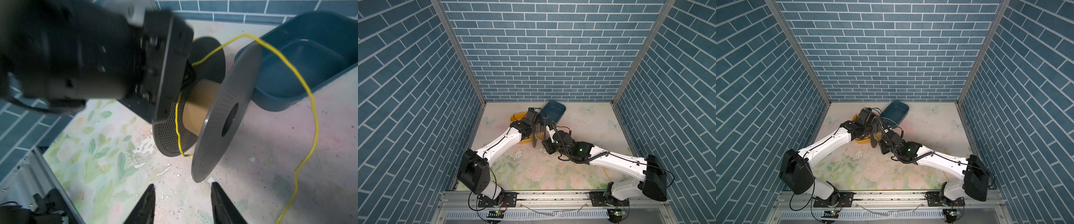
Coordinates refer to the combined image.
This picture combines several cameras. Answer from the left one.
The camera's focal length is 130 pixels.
The side offset from the fingertips to the cardboard core seen at (x=199, y=105) works out to 1.0in right.
Along where the gripper points, the separation between its tips and the cardboard core seen at (x=199, y=105) is 3.8in.
For the jaws to point directly at the cardboard core seen at (x=199, y=105), the camera frame direction is up.
